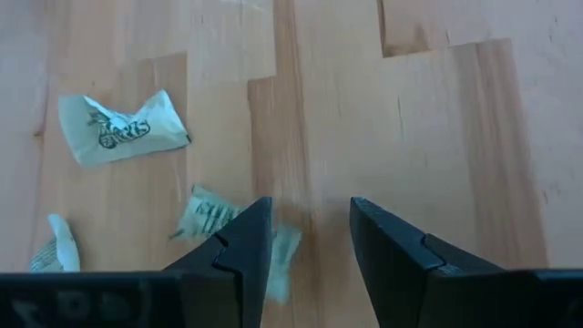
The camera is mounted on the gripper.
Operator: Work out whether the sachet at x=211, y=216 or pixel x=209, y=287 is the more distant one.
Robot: the sachet at x=211, y=216
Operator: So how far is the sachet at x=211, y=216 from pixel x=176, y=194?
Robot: 22 millimeters
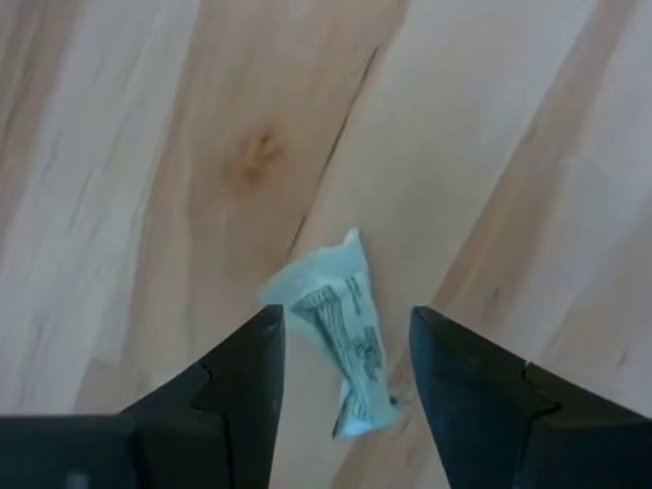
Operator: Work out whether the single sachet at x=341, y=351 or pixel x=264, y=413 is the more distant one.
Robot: the single sachet at x=341, y=351
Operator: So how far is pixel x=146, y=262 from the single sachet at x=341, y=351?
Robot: 60 millimeters
